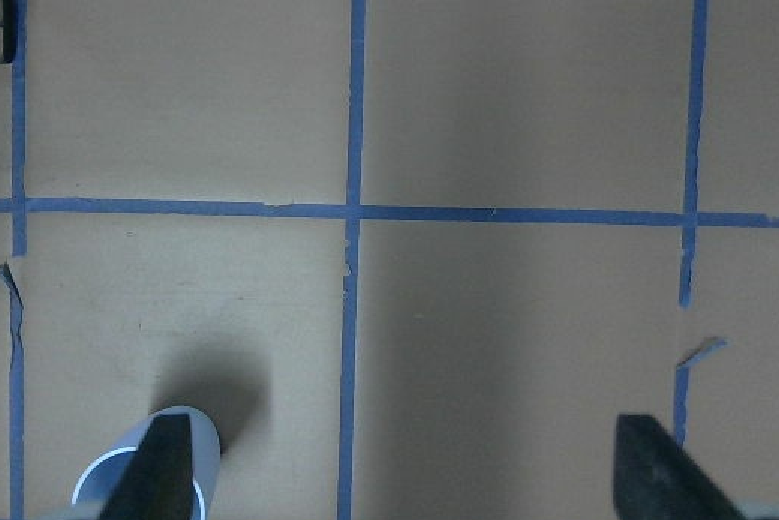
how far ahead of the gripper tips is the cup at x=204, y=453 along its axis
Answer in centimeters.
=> 27.6 cm
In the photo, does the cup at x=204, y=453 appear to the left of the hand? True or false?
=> true
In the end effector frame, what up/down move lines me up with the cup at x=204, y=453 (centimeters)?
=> 15.1 cm down
